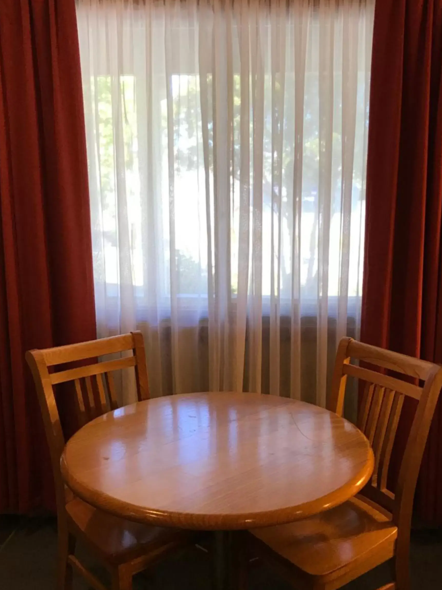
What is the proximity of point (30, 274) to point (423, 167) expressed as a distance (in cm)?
165

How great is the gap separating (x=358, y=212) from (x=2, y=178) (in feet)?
4.83

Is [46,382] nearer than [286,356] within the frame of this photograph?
Yes

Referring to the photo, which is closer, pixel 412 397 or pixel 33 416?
pixel 412 397

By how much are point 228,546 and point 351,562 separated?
38 cm

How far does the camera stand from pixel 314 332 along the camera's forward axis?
7.79 feet

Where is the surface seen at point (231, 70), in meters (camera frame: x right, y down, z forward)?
(0.05, -0.91, 2.22)

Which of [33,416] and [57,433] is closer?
[57,433]

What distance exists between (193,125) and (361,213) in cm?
80

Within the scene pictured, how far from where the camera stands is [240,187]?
226 centimetres

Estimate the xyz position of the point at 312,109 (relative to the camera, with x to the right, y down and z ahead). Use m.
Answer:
(0.38, -0.77, 2.23)

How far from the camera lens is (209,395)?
191 cm

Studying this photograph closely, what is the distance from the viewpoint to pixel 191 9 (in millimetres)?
2235

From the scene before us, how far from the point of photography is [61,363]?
1.80 m

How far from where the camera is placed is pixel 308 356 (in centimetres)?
240

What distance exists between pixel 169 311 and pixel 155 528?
1.03 metres

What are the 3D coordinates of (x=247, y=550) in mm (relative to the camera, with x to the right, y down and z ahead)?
(86, 838, 1701)

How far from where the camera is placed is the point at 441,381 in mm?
1488

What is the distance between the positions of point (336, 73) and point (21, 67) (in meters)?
1.27

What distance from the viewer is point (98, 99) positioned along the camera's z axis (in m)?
2.29

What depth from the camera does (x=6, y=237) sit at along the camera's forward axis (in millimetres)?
2222
